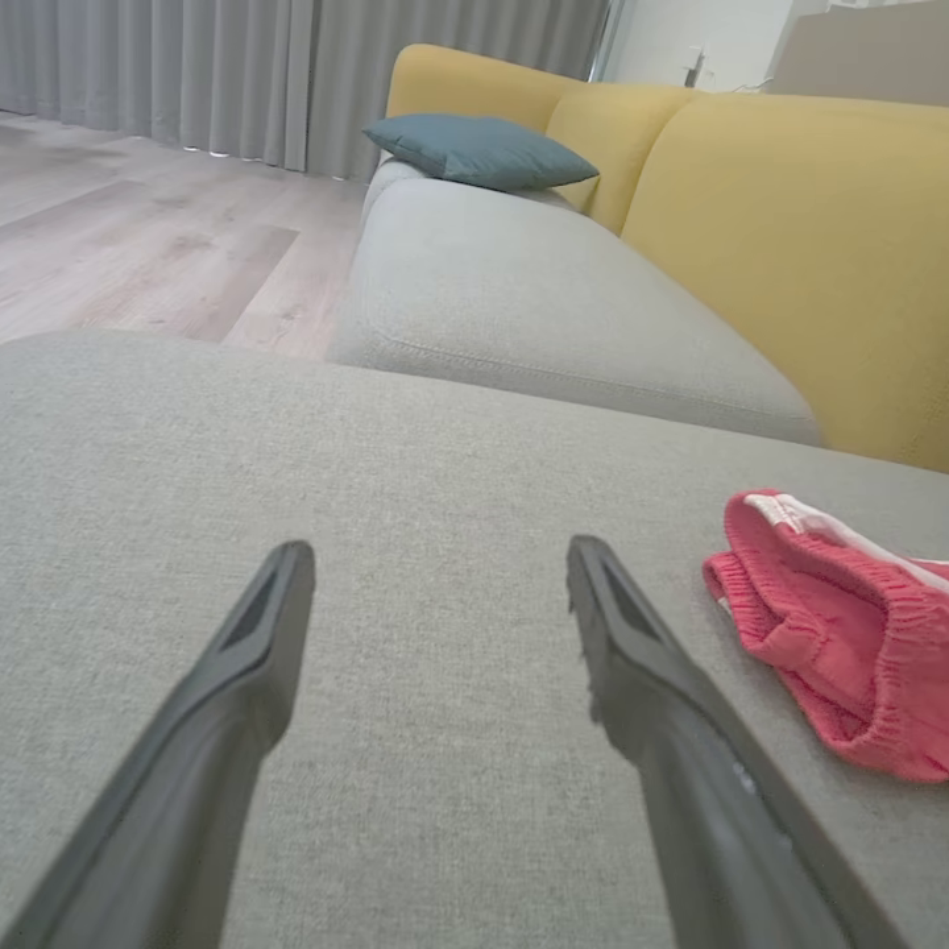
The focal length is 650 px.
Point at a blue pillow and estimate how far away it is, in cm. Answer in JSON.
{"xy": [473, 149], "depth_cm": 158.2}
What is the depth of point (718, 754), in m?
0.07
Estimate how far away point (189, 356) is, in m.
0.44
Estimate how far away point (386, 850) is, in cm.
18.7
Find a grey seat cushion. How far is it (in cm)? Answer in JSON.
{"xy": [504, 298], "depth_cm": 73.5}
